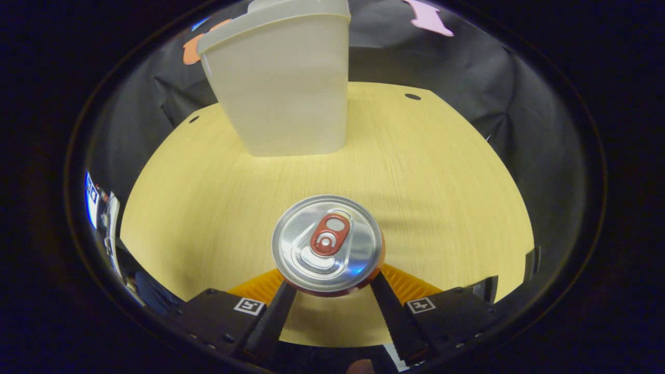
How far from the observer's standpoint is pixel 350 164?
0.245 meters

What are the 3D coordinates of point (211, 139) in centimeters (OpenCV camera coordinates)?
(-31.2, -15.5, 31.5)

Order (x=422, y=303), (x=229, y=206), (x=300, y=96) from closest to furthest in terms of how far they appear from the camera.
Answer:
(x=422, y=303) → (x=300, y=96) → (x=229, y=206)

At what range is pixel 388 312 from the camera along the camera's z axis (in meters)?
0.070

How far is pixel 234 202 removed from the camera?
21.6cm

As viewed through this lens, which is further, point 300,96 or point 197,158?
point 197,158

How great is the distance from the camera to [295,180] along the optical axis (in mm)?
234

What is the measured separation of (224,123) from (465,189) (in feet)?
1.927

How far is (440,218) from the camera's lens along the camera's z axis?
18.8cm

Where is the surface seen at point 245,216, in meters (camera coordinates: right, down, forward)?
(-0.122, 0.035, 0.203)

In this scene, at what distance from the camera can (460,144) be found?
270mm

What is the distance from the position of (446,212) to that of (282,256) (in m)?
0.212

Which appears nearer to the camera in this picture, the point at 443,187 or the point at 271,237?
the point at 271,237

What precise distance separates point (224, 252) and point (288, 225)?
151 mm

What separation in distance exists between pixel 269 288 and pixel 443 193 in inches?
9.82

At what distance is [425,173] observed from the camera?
229mm

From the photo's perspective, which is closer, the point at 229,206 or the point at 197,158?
the point at 229,206

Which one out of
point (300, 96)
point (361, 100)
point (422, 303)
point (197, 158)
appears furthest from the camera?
point (361, 100)

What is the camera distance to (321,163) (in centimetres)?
25.0

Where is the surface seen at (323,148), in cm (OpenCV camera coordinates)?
(-1.6, -8.1, 25.3)

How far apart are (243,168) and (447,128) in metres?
0.449

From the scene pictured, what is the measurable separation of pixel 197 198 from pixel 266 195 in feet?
0.496

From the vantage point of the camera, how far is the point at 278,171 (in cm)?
24.5
